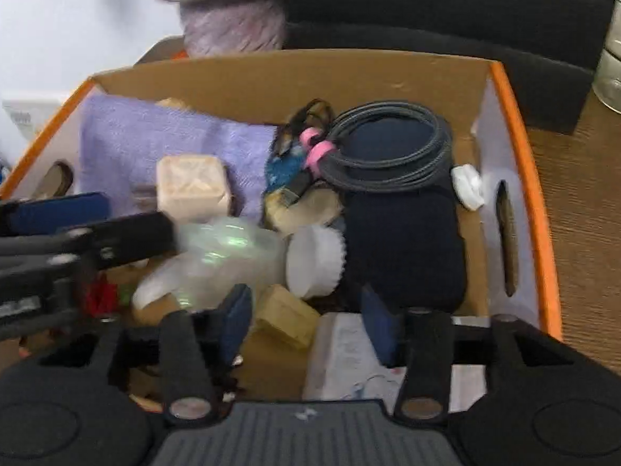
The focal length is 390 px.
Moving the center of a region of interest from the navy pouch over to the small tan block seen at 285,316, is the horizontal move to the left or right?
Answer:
left
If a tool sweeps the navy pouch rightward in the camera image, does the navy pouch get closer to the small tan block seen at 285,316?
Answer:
no
